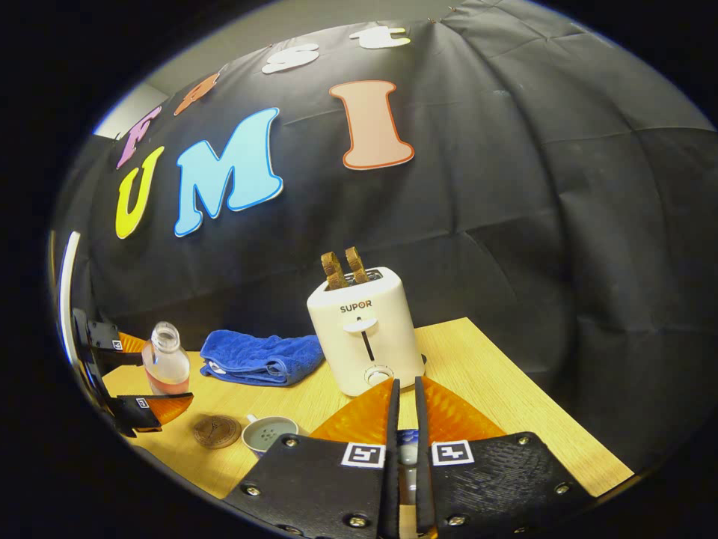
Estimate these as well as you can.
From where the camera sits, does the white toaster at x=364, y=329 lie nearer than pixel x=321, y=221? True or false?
True.
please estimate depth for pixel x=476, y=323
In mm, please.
About 459 mm.
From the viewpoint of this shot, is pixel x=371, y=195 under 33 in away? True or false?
True.
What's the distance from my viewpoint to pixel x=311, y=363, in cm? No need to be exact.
About 38 cm.
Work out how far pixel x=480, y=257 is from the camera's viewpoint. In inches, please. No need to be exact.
About 17 in.
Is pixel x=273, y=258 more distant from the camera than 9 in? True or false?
True.
